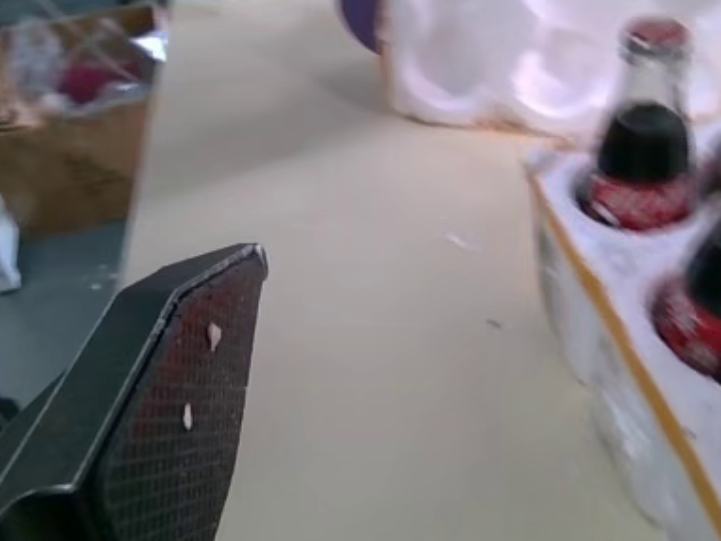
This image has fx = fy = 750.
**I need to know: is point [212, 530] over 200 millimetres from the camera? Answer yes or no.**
no

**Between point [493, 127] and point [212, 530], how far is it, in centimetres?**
Around 53 centimetres.

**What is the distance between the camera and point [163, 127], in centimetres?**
Depth: 64 centimetres.

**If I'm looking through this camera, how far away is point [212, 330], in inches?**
I'd estimate 3 inches.

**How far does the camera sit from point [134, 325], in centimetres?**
Maybe 7 centimetres.

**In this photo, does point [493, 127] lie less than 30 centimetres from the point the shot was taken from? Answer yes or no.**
no

